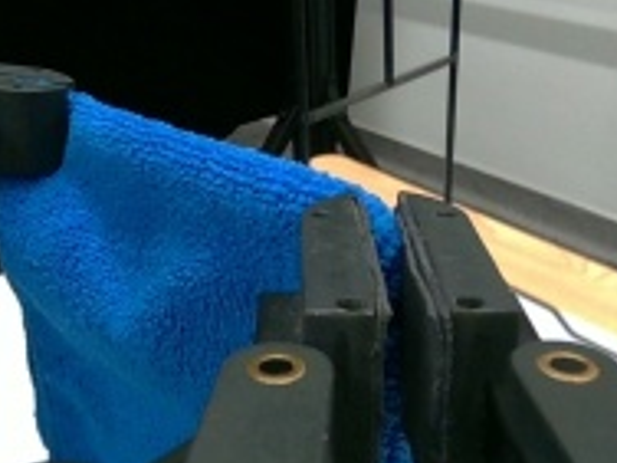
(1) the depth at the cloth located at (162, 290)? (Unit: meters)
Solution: 0.161 m
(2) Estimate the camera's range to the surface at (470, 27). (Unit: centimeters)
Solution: 164.1 cm
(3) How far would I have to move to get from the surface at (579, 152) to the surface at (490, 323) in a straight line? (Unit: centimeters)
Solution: 160.9 cm
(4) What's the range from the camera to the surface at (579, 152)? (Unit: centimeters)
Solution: 156.5 cm
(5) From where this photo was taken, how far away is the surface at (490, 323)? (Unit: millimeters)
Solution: 75 mm
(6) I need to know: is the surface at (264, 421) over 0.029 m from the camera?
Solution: yes
